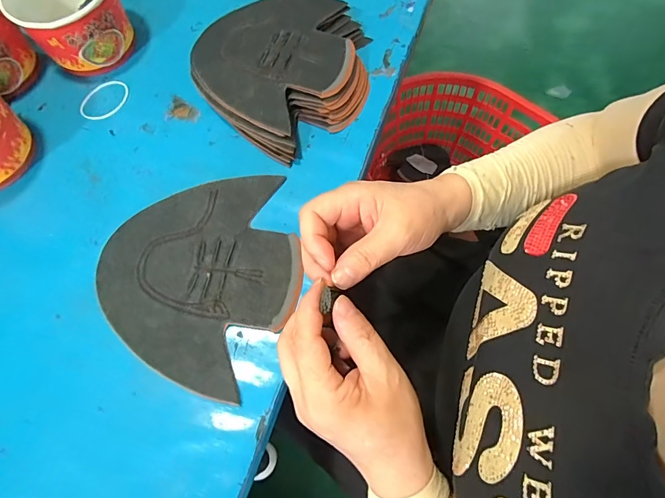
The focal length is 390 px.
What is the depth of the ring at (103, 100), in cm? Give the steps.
Opposite edges: (82, 117), (126, 84)
True size ~ 6.3 cm
Size in the image = sqrt((126 - 82)**2 + (117 - 84)**2) = 55 px
Depth = focal length * true size / size in the image = 390 * 6.3 / 55 = 44.7 cm
